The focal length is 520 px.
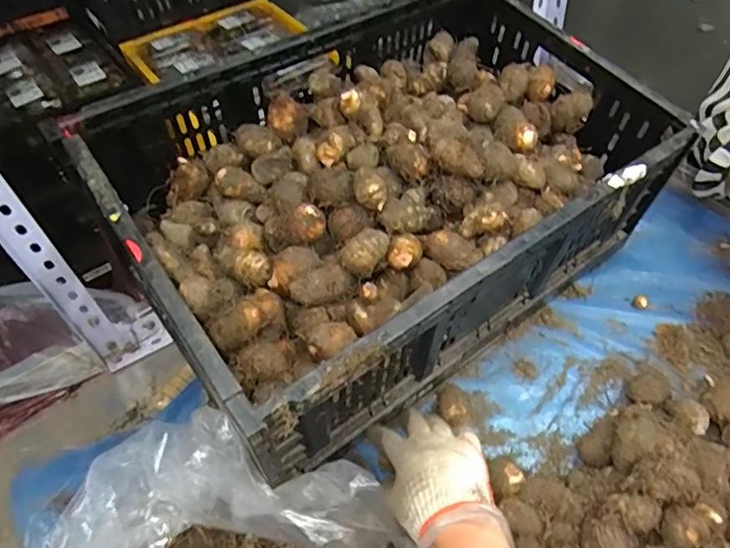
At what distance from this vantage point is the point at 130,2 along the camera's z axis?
1.298m

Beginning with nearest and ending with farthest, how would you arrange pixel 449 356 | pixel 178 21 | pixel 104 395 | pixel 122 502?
1. pixel 122 502
2. pixel 449 356
3. pixel 104 395
4. pixel 178 21

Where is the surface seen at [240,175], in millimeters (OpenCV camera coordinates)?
(-140, -111, 615)

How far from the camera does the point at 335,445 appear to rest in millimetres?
549

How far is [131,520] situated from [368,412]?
9.93 inches

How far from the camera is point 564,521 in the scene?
1.606 ft

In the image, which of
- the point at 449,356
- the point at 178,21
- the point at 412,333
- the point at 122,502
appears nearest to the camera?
the point at 412,333

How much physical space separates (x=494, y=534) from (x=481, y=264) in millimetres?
220

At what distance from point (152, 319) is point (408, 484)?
1.391 feet

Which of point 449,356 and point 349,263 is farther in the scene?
point 449,356

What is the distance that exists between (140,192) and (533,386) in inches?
20.97

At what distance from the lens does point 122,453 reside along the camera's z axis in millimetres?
515

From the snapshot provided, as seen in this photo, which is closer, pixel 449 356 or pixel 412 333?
pixel 412 333

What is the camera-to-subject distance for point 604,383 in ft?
2.017

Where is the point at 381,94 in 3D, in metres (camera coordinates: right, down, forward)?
(0.022, -0.215, 0.648)

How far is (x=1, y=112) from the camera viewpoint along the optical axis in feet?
4.029

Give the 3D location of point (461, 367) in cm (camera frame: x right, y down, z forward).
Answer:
(12.1, 11.8, 64.2)

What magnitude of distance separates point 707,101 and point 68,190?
1.303m

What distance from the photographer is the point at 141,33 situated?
4.391 ft

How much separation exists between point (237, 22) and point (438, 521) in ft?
4.255

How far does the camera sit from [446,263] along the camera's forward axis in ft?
1.807

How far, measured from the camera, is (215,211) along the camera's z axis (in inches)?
25.60

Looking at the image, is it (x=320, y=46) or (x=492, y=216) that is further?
(x=320, y=46)
